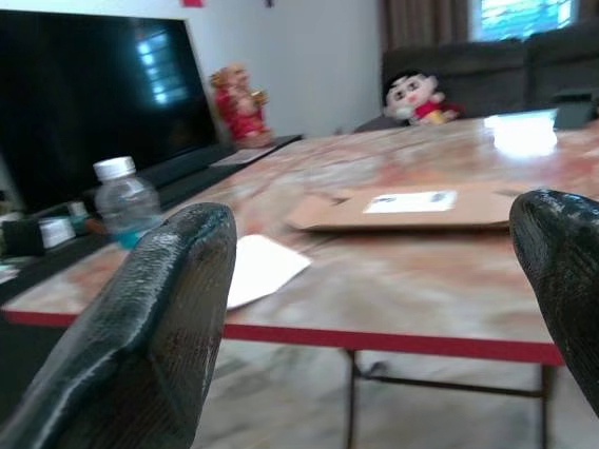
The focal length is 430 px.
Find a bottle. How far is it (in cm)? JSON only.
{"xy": [128, 202], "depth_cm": 44.6}
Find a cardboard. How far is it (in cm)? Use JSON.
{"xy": [471, 205], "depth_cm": 46.5}
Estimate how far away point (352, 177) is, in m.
0.714
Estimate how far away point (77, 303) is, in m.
0.447
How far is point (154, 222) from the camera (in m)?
0.475
